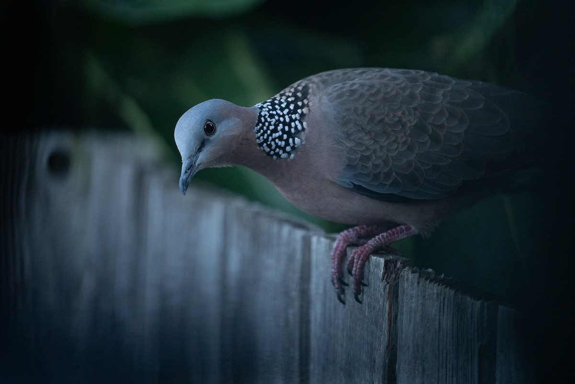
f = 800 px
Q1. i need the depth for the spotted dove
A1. 17.3 in

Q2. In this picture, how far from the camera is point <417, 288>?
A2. 14.0 in

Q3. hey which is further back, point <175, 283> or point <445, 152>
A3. point <175, 283>

